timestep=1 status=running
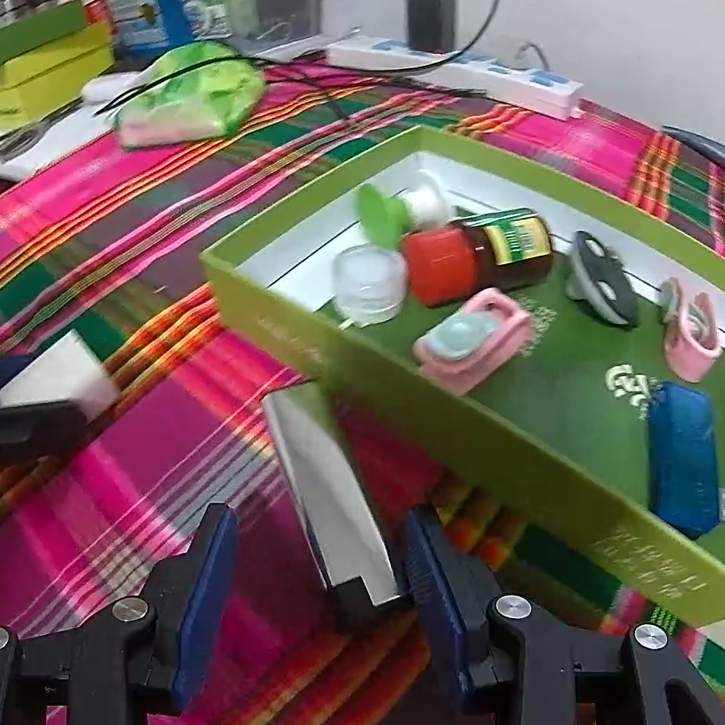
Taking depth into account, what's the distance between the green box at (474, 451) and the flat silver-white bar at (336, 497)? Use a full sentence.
The estimated distance from the flat silver-white bar at (336, 497) to the green box at (474, 451) is 3.9 centimetres.

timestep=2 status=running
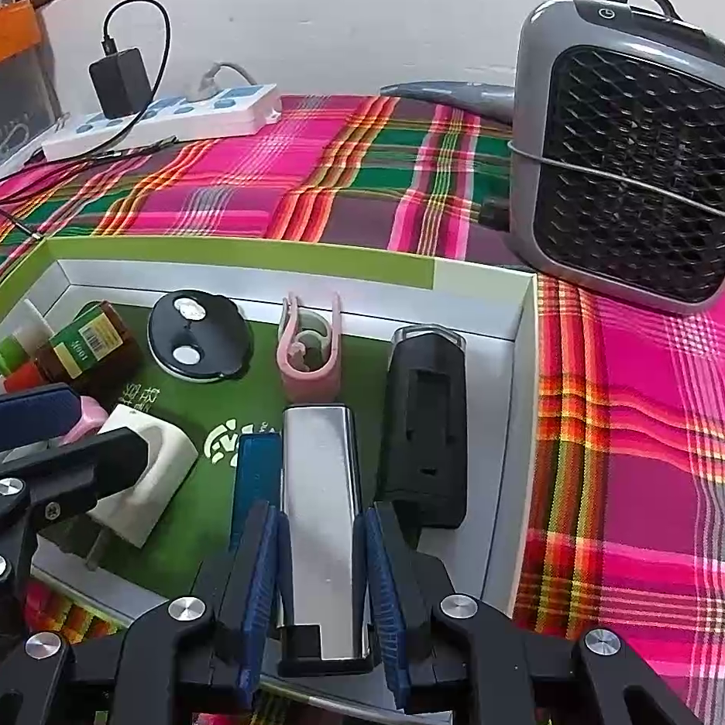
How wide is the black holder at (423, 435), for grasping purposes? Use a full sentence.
The black holder at (423, 435) is approximately 2.5 centimetres in width.

